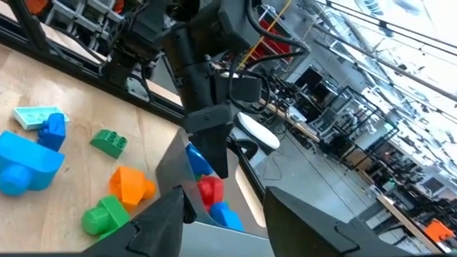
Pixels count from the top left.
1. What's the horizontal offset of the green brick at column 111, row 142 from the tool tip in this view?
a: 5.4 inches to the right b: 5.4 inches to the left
b
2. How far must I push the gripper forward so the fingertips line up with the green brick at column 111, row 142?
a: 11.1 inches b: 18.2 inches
a
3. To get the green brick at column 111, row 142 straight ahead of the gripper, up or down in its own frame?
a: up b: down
b
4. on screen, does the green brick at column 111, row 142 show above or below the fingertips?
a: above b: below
a
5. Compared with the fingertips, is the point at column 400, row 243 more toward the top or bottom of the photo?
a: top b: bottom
b
